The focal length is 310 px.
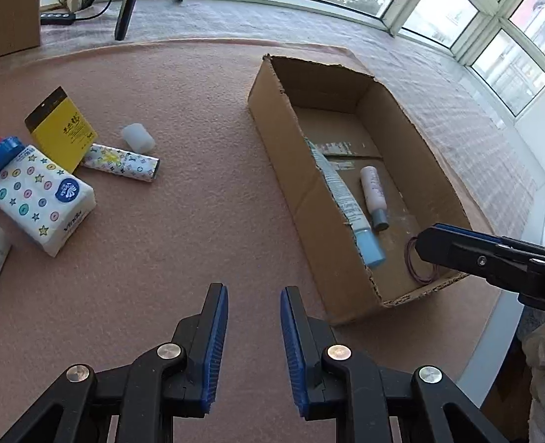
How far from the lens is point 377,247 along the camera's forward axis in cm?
24.0

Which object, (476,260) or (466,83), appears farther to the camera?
(466,83)

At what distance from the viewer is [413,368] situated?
23.7 cm

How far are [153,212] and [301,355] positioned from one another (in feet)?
0.579

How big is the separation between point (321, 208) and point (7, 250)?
0.234m

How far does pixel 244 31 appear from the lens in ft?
1.424

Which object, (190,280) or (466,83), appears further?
(466,83)

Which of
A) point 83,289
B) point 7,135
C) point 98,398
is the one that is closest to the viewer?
point 98,398

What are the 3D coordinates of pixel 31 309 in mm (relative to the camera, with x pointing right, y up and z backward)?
(-158, -60, -149)

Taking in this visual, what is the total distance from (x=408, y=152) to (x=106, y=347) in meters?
0.354

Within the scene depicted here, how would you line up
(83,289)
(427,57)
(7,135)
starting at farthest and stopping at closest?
1. (427,57)
2. (7,135)
3. (83,289)

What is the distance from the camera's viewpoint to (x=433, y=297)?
289 mm

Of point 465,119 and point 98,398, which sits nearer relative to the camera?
point 98,398

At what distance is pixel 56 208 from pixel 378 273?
0.268 metres

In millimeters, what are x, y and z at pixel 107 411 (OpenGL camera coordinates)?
(-43, -52, -61)

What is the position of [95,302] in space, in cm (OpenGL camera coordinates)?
(-11.6, -5.5, -17.2)

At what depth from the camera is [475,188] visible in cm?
46.6

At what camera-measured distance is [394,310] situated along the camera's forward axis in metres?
0.261

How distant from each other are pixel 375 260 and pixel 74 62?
381mm

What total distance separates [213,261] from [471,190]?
470 mm

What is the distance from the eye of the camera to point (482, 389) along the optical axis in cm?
25.7

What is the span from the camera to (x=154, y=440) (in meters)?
0.048

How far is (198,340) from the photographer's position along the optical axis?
85 mm
